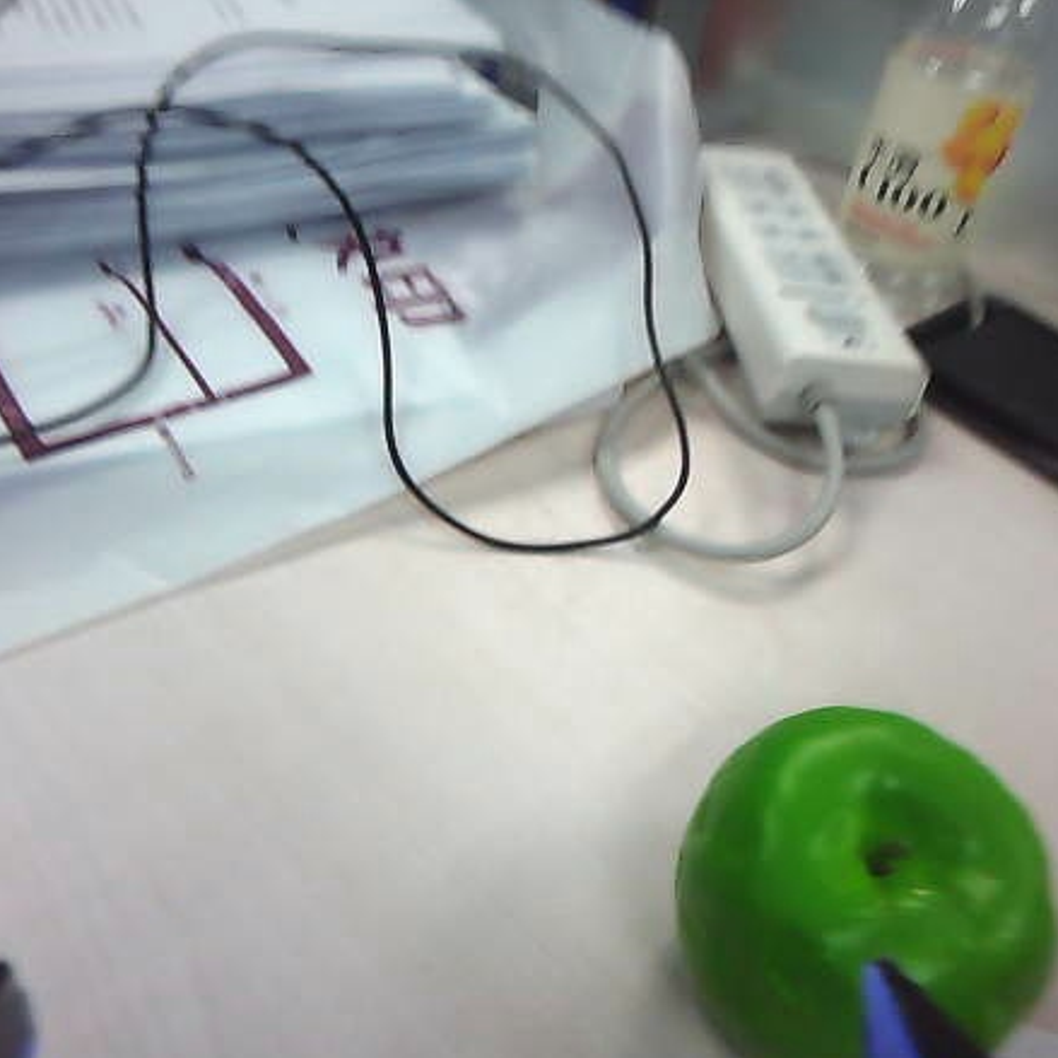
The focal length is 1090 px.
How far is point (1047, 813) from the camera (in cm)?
31.9
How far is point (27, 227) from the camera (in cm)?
37.8
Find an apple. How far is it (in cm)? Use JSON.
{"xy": [849, 904], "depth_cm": 21.4}
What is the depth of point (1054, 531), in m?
0.418
